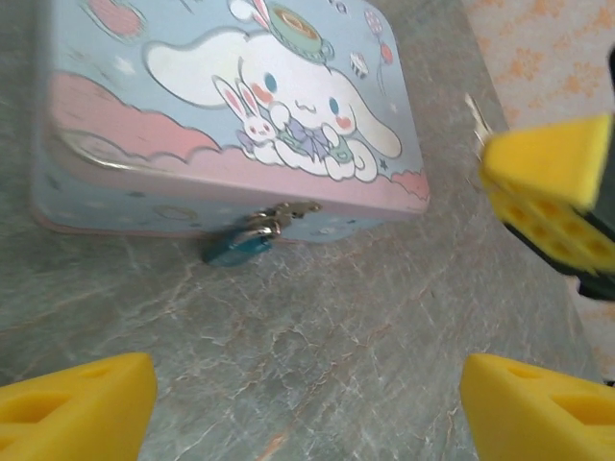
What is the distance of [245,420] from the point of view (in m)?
0.180

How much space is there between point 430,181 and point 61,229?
12.29 inches

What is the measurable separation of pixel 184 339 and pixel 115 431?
0.097 metres

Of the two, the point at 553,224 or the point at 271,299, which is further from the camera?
the point at 271,299

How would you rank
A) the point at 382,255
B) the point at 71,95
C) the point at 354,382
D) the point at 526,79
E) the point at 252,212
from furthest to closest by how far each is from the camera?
1. the point at 526,79
2. the point at 382,255
3. the point at 354,382
4. the point at 252,212
5. the point at 71,95

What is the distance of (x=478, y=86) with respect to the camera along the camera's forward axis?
0.541 metres

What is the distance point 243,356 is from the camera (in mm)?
189

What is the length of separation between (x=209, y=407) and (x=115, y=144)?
125mm

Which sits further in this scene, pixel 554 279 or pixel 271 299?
pixel 554 279

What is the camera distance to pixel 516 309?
0.408 meters

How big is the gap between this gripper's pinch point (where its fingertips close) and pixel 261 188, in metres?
0.063

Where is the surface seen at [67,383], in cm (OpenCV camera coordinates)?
(-4.6, 3.0, 7.4)

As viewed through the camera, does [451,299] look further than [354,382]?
Yes

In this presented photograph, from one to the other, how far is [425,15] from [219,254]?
1.527 ft

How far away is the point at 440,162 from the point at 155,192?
0.336m

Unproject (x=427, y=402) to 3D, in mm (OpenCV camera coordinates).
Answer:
(89, 123, 268)

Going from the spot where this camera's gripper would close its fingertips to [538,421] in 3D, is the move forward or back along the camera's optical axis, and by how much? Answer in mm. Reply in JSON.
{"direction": "back", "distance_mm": 28}

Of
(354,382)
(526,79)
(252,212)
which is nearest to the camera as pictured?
(252,212)

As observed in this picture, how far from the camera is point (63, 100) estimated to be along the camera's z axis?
0.313ft

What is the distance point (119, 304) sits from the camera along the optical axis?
159mm

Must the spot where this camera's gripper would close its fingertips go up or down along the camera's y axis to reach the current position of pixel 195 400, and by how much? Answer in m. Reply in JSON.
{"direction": "down", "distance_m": 0.041}

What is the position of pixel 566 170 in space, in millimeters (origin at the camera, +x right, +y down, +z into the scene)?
(90, -21, 128)

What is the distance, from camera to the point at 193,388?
0.169 m

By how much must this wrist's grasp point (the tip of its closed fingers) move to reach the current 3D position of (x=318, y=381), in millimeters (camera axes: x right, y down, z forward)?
(8, 50, 120)

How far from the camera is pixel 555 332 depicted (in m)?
0.463

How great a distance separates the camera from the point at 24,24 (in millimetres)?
166

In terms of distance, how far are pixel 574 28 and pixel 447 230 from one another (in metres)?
0.479
